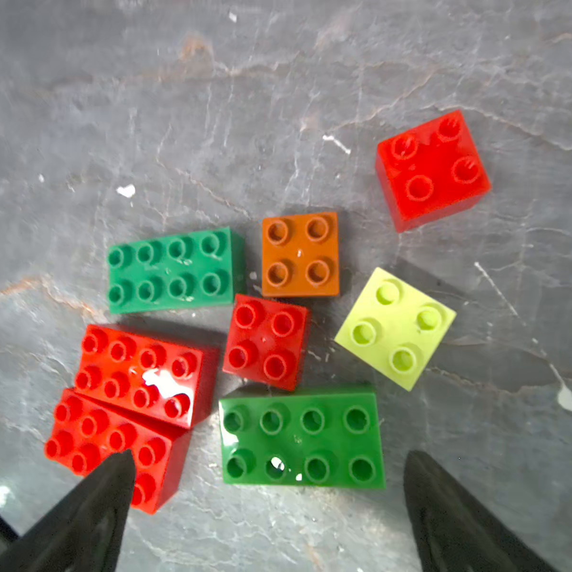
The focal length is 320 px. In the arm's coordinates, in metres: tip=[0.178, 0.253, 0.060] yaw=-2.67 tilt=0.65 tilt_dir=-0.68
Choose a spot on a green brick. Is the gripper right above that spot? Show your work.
Green brick: at (301, 436)
Spot straight below the gripper: (296, 436)
Gap right in the picture ≈ 0.002 m
Gap up in the picture ≈ 0.000 m
Picture right, in the arm's axes = (cos(yaw), sin(yaw)) = (cos(-2.67), sin(-2.67)) = (-0.891, -0.454)
Picture up, in the arm's axes = (-sin(yaw), cos(yaw)) = (0.454, -0.891)
Move = gap right * picture right + gap up * picture up = 0.002 * (-0.891, -0.454) + 0.000 * (0.454, -0.891) = (-0.002, -0.001) m
Target = tip + move = (0.178, 0.253) + (-0.002, -0.001) = (0.176, 0.252) m
Length of the move = sqrt((-0.002)^2 + (-0.001)^2) = 0.002 m
Lined up (within 0.02 m)? 0.002 < 0.02, so yes
